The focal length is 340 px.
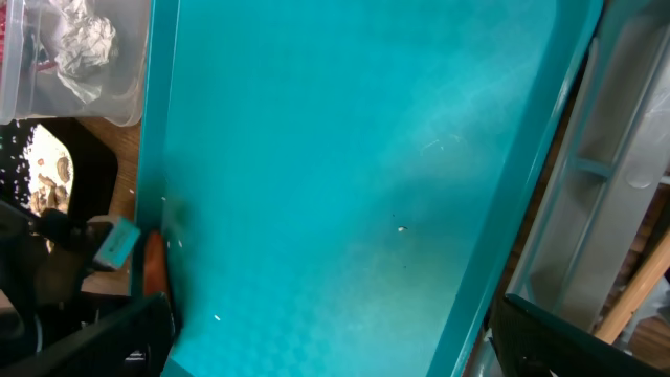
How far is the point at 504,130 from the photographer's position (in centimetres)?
18.6

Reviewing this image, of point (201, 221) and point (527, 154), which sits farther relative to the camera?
point (201, 221)

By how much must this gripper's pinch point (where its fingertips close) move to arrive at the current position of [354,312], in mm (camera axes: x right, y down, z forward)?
(16, 55, 148)

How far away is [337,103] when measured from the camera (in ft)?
0.751

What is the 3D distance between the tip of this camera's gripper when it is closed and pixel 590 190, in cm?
10.5

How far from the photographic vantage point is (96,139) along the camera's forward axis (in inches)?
14.12

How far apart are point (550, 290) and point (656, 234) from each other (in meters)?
0.066

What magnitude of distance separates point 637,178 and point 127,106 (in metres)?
0.353

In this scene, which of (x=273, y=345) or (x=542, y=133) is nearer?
(x=542, y=133)

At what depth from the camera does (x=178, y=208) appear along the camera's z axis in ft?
1.028

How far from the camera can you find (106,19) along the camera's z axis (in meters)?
0.303

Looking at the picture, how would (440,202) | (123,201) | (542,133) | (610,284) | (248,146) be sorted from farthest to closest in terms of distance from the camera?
(123,201) → (248,146) → (440,202) → (542,133) → (610,284)

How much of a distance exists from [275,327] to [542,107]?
244mm

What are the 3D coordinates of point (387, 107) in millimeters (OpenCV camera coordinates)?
(35, -50, 214)

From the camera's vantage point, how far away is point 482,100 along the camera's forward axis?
189 mm

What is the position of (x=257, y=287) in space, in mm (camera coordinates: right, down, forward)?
(-63, 83, 282)

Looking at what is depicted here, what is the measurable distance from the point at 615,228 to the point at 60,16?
40.6 centimetres

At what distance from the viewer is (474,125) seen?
0.193 metres

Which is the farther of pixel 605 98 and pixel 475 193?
pixel 475 193

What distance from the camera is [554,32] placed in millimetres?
171

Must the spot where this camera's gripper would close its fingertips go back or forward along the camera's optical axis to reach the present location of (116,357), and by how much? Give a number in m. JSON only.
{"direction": "back", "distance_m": 0.023}

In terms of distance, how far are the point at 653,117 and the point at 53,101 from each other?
1.096 ft

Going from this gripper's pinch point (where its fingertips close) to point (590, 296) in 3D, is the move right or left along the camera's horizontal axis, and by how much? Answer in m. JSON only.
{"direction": "right", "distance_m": 0.095}

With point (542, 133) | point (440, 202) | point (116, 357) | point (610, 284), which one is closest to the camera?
point (116, 357)

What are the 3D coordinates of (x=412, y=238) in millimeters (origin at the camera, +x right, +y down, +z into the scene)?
(51, 32, 217)

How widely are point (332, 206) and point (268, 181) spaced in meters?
0.057

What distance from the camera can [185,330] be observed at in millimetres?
330
